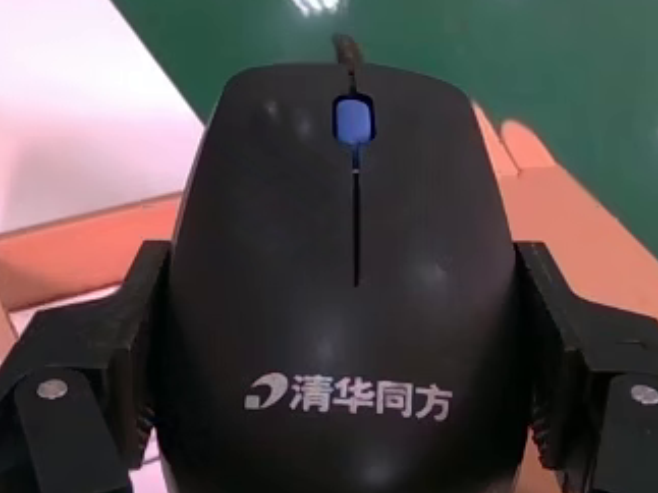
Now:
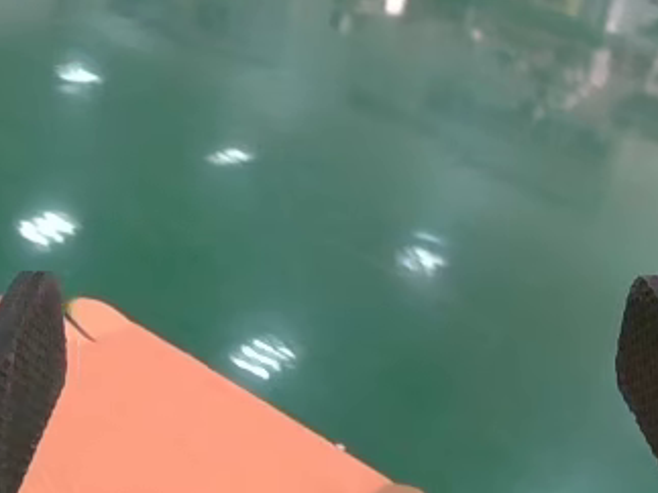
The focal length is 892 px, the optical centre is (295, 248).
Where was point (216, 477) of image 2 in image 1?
hidden
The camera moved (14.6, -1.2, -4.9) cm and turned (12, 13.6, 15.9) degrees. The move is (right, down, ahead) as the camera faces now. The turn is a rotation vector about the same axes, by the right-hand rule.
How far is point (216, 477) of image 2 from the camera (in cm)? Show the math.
Match in image 1: hidden, so can't triangulate
Depth by eye ≈ 50.3 cm
